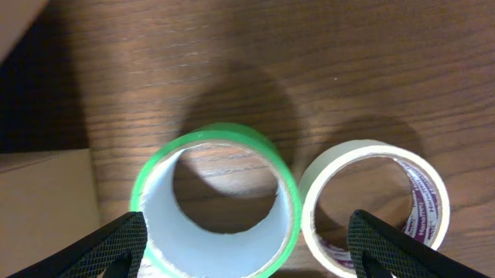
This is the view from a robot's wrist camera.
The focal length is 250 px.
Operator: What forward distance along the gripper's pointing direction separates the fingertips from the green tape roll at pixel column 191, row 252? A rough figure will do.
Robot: ~4 centimeters
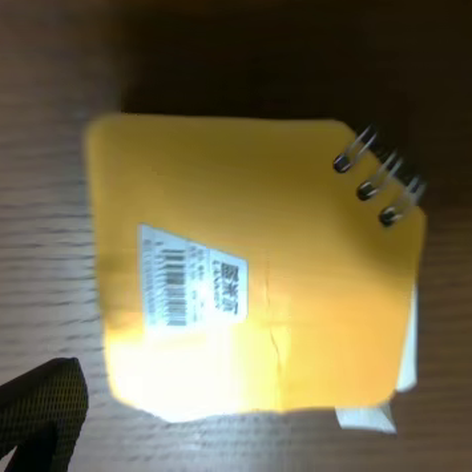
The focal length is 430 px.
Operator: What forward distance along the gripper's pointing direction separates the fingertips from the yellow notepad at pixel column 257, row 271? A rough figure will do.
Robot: ~2 centimeters
